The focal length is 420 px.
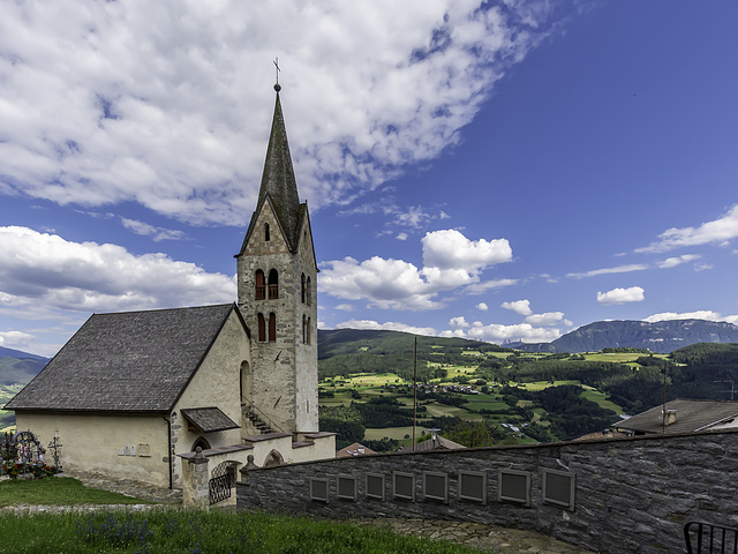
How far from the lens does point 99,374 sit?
22625 millimetres

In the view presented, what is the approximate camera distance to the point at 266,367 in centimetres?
2558

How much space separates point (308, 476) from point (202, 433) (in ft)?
35.4

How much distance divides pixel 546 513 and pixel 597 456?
5.46ft

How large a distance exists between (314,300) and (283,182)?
8188 millimetres

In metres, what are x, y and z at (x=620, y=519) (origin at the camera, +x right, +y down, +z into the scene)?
(4.18, 4.02, 7.02)

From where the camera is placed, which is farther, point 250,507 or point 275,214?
point 275,214

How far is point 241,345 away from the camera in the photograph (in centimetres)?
2516

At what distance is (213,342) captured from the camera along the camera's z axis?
22.4 metres

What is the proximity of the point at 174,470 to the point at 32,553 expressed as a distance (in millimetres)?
13883

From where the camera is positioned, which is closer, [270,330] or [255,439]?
[255,439]

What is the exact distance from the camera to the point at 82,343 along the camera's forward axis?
2564 centimetres

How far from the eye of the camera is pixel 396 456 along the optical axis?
34.1 ft

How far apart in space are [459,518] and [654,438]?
449cm

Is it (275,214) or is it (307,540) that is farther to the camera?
(275,214)

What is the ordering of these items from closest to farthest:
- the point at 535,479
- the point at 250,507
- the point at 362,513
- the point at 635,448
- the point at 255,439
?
the point at 635,448 → the point at 535,479 → the point at 362,513 → the point at 250,507 → the point at 255,439

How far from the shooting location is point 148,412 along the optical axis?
761 inches

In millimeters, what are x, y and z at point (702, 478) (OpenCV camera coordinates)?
(4851, 2924, 6156)

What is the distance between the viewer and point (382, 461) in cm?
1063

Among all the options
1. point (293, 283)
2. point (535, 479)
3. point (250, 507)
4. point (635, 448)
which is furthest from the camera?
point (293, 283)

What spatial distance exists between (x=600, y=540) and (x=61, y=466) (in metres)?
24.4

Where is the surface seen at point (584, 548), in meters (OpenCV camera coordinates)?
(3.75, 4.73, 7.39)

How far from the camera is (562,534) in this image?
7809 mm
